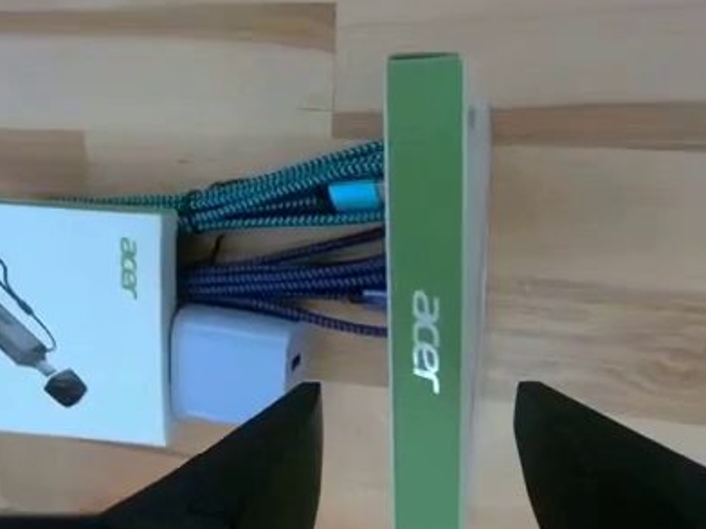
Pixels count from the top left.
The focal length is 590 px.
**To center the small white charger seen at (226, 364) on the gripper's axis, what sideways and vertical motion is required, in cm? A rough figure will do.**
6 cm left, then 4 cm down

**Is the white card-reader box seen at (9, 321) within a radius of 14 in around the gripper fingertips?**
yes

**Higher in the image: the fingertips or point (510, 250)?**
point (510, 250)

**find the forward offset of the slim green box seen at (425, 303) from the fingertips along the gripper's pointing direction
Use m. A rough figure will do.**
0.02 m

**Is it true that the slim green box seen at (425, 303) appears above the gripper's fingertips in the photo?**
yes

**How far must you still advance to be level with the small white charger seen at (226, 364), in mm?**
95 mm

